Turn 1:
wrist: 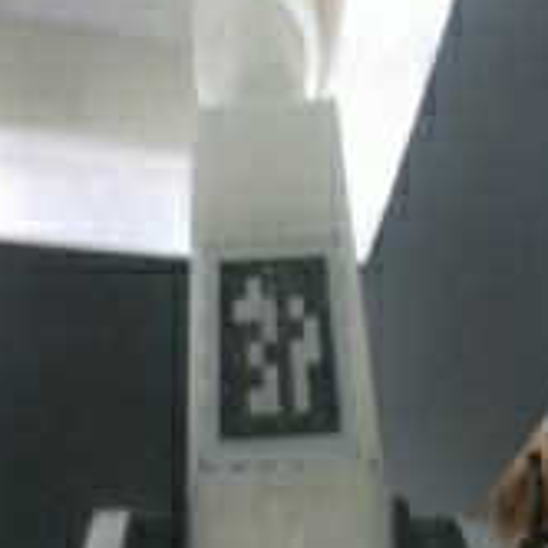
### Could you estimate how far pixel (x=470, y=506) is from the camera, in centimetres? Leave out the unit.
36.7

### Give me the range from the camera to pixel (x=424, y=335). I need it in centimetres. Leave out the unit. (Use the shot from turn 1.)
25.6

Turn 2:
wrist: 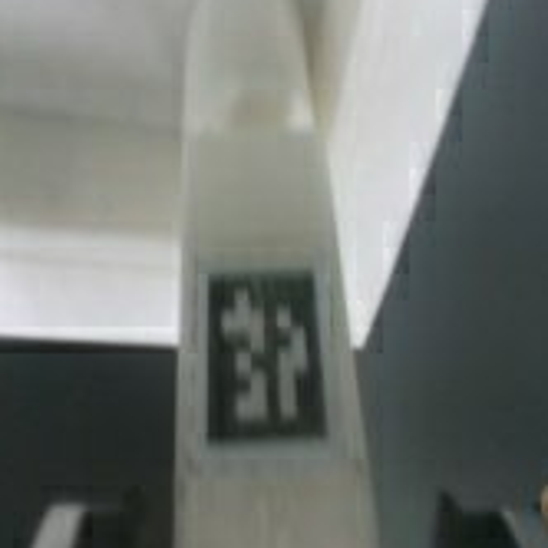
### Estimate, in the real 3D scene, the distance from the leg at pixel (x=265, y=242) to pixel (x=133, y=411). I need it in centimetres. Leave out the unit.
14.5

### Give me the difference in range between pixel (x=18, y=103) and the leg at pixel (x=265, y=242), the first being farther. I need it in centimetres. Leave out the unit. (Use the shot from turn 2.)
4.1

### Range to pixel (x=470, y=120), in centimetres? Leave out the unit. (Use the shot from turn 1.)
19.0

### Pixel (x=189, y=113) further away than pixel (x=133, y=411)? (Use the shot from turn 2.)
no

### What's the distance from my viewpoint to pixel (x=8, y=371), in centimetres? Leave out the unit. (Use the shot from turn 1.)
23.5

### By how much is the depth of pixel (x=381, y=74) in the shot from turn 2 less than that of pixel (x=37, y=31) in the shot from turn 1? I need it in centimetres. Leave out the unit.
2.7

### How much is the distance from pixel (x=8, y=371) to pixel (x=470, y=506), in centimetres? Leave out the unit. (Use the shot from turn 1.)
29.4

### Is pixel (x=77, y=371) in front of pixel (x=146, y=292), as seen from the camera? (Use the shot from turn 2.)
no

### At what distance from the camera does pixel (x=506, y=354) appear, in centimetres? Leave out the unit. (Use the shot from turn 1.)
27.1

